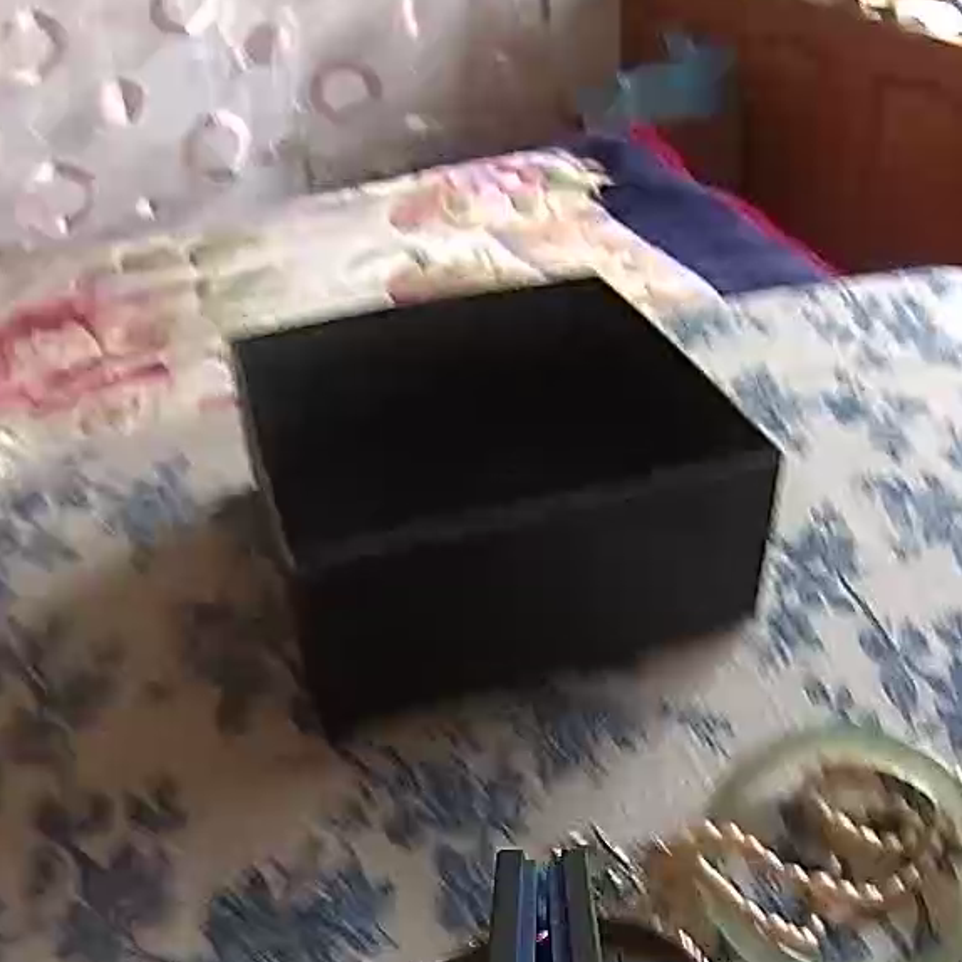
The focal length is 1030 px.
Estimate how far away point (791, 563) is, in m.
0.315
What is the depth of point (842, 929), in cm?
21.9
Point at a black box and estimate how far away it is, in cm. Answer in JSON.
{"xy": [585, 510], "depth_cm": 24.3}
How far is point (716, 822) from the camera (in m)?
0.235
